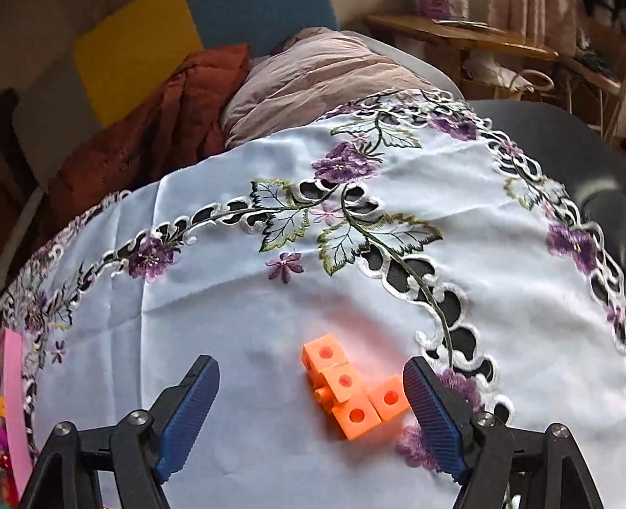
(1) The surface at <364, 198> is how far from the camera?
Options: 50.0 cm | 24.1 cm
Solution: 24.1 cm
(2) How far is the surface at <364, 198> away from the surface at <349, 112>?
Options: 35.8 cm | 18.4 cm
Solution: 18.4 cm
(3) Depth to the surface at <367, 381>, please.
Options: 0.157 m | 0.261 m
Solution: 0.157 m
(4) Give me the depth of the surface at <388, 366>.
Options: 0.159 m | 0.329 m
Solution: 0.159 m
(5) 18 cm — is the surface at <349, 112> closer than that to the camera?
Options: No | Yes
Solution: No
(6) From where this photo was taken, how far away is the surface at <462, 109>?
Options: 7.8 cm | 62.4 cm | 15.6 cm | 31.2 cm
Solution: 31.2 cm
